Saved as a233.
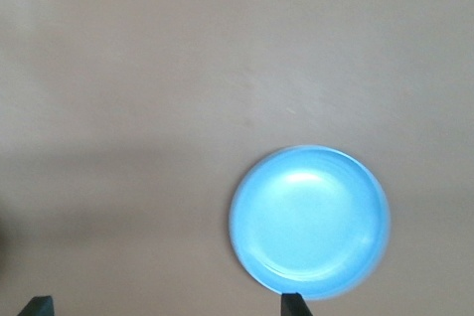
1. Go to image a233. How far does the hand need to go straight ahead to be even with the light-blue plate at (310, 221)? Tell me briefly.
Approximately 33.0 cm.
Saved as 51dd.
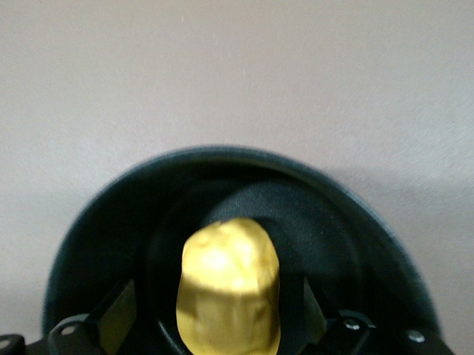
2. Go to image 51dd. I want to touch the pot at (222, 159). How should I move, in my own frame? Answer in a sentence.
I'd say 0.2 cm right, 7.1 cm up and 0.1 cm back.
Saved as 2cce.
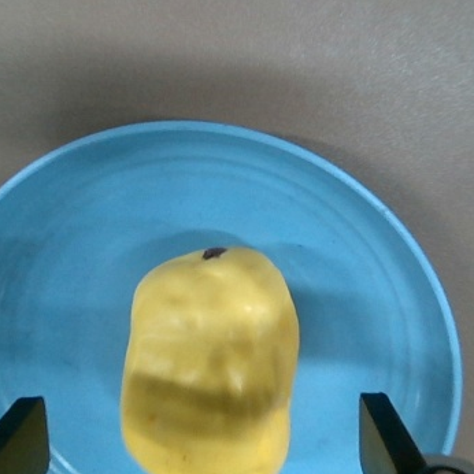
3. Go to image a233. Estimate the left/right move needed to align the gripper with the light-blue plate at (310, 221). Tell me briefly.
16.7 cm right, approximately.
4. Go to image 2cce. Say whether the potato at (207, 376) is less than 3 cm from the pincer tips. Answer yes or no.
Yes
